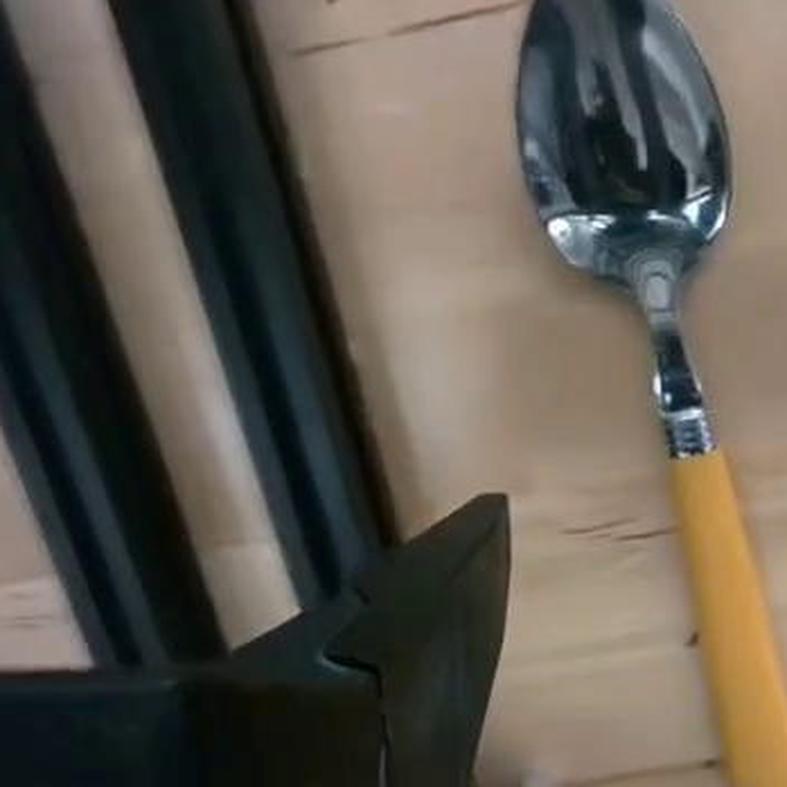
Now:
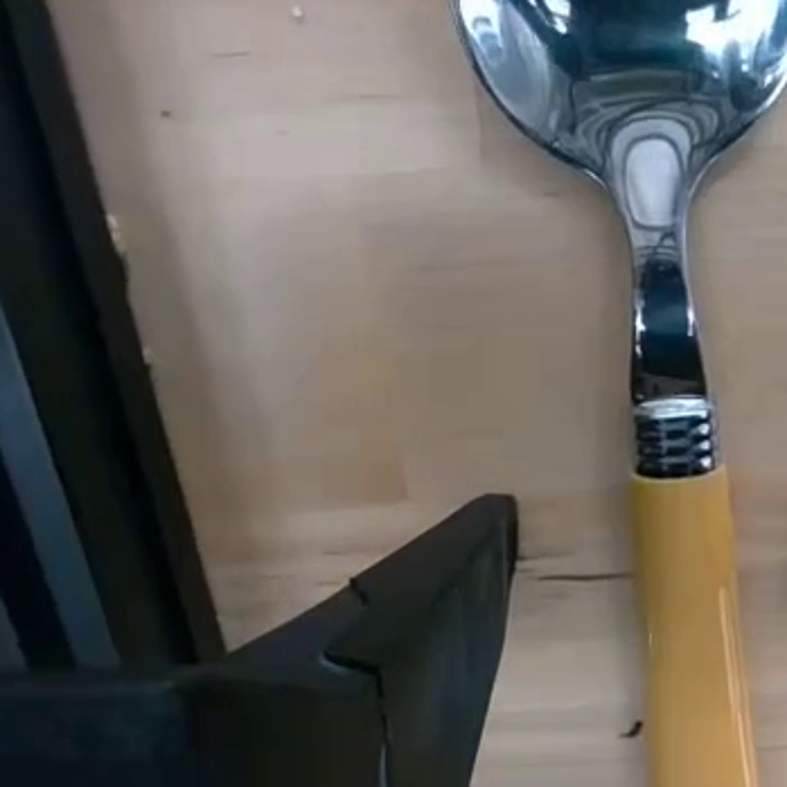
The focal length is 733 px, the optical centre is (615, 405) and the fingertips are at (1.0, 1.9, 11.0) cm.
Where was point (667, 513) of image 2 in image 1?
[690, 483]
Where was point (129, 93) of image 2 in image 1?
[356, 277]
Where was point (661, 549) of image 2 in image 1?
[693, 501]
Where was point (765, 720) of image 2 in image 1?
[785, 626]
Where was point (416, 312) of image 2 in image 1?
[525, 376]
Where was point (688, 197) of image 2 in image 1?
[679, 291]
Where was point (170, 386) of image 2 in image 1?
[386, 439]
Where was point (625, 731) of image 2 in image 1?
[687, 641]
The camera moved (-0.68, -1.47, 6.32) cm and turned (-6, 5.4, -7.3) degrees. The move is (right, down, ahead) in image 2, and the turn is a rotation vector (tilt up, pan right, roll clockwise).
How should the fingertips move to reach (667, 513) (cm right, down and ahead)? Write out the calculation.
Same point in image 1: (690, 483)
Lens distortion: small
Without the rotation = (690, 483) rotated by (6, -5.4, 7.3) degrees = (615, 410)
Disparity in y = 410 - 513 = -103 px
Pixels from centre = 410 - 405 = 5 px
Depth = (focal length × move down - pixels from centre × move ahead) / disparity = (733 × (-1.47) - 5 × 6.32) / (-103) = (-1077.51 - 31.6) / (-103) = -1109.11 / (-103) = 10.8 cm
Right of the camera = (x - centre x) × depth / focal length = (667 - 615) × 10.8 / 733 = 0.8 cm
Down from the camera = (y - centre y) × depth / focal length = (513 - 405) × 10.8 / 733 = 1.6 cm
From the fingertips = (right, down, depth) - fingertips = (0.8, 1.6, 10.8) - (1.0, 1.9, 11.0) = (-0.2, -0.3, -0.2) cm
Between the fingers? yes
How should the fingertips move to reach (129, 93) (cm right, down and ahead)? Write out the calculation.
Same point in image 1: (356, 277)
Lens distortion: small
Without the rotation = (356, 277) rotated by (6, -5.4, 7.3) degrees = (292, 151)
Disparity in x = 292 - 129 = 163 px
Pixels from centre = 292 - 615 = -323 px
Depth = (focal length × move right - pixels from centre × move ahead) / disparity = (733 × (-0.68) - (-323) × 6.32) / 163 = (-498.44 - (-2041.36)) / 163 = 1542.92 / 163 = 9.5 cm
Right of the camera ≈ -6.4 cm
Down from the camera ≈ -4.1 cm
From the fingertips = (right, down, depth) - fingertips = (-6.4, -4.1, 9.5) - (1.0, 1.9, 11.0) = (-7.4, -6.0, -1.5) cm
Between the fingers? no
